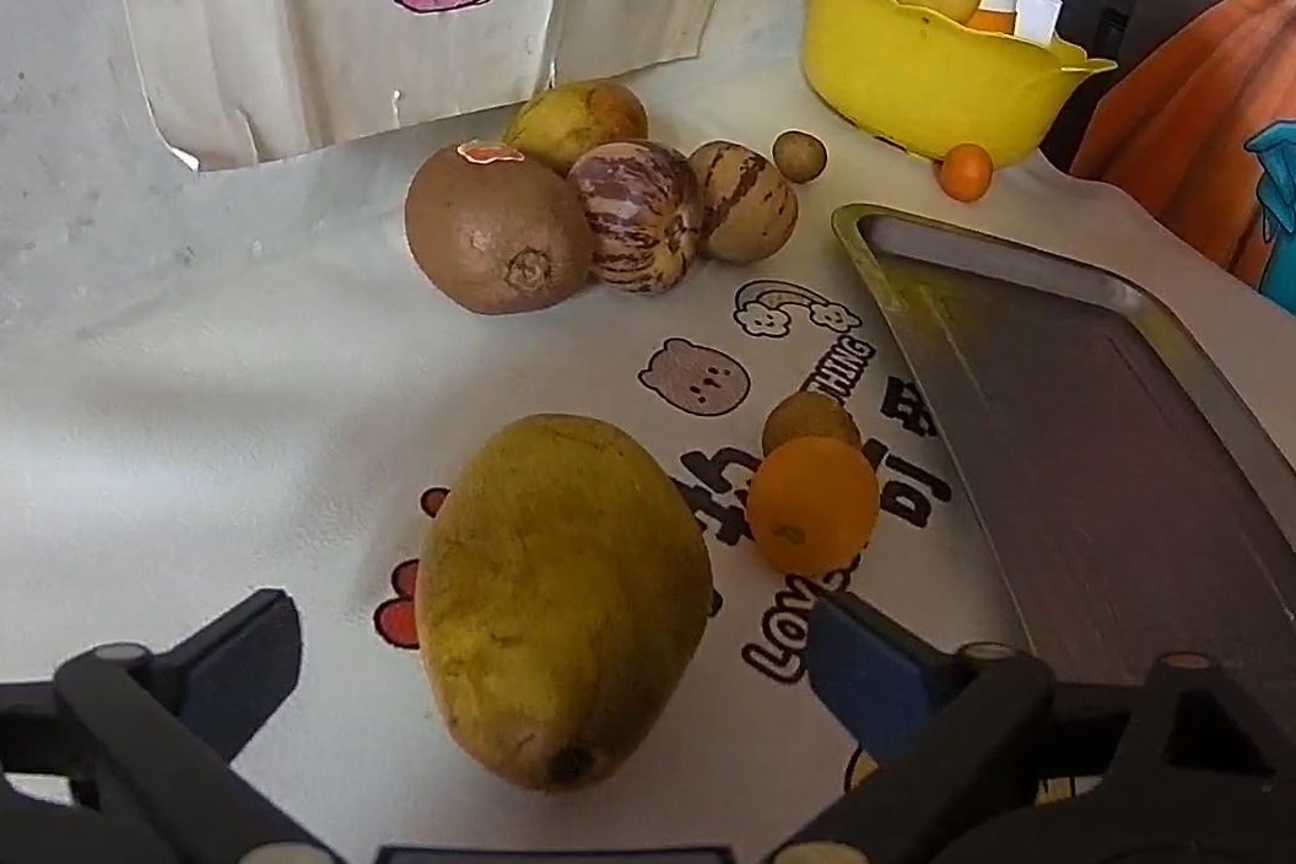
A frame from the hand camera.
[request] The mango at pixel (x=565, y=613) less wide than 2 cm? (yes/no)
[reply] no
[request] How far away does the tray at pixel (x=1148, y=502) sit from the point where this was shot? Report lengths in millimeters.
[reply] 280 mm
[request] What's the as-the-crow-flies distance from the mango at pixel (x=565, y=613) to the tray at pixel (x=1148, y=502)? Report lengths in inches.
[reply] 10.2 in
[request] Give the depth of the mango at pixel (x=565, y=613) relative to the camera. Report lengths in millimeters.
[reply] 139 mm
